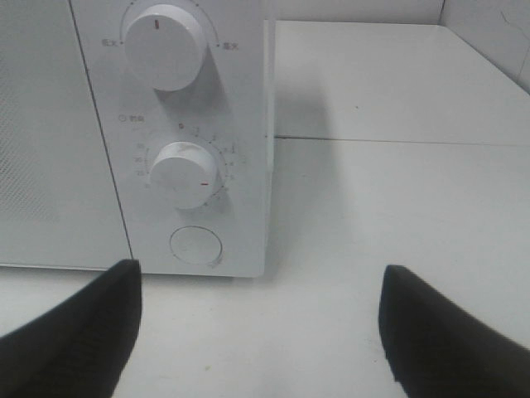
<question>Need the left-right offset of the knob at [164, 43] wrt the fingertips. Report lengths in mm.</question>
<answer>left by 45</answer>
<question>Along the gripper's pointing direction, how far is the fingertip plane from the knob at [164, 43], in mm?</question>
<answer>103</answer>
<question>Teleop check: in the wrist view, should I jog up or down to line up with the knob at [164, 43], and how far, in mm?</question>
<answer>up by 64</answer>
